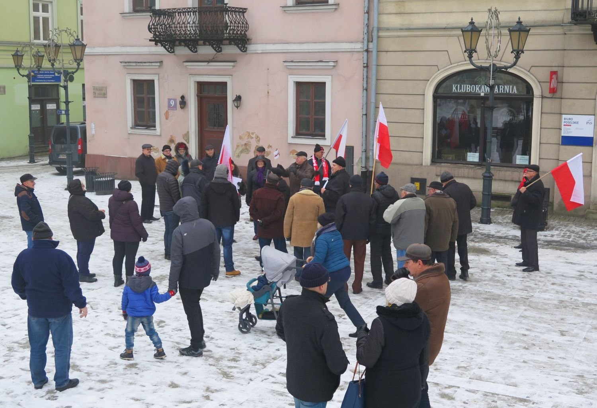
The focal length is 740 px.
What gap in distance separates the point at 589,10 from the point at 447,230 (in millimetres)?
7908

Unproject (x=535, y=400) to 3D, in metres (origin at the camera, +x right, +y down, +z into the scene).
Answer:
(2.36, 1.96, 7.36)

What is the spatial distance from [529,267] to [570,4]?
291 inches

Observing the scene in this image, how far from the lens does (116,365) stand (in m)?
8.28

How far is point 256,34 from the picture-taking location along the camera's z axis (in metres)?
20.8

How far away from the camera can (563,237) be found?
15.2 metres

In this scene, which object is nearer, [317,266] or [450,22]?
[317,266]

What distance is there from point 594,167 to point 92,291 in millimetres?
11499

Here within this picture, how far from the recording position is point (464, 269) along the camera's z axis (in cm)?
1182

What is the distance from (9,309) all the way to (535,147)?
1242cm

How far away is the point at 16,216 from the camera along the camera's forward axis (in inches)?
679

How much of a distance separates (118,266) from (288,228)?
2.69m

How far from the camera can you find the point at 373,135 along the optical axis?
19.1 m

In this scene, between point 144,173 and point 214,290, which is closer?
point 214,290

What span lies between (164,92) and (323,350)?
18.2m

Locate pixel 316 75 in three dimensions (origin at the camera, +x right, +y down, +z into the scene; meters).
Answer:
(0.49, -3.44, 19.83)

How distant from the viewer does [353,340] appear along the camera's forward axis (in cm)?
908

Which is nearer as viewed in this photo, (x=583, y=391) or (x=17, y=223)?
(x=583, y=391)

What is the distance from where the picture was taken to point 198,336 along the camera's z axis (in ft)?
28.1

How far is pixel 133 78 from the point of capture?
23.1m

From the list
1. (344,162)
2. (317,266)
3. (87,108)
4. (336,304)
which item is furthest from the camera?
(87,108)

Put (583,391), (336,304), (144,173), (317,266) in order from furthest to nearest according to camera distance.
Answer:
(144,173) → (336,304) → (583,391) → (317,266)

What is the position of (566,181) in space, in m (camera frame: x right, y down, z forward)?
(4.60, -0.38, 12.67)
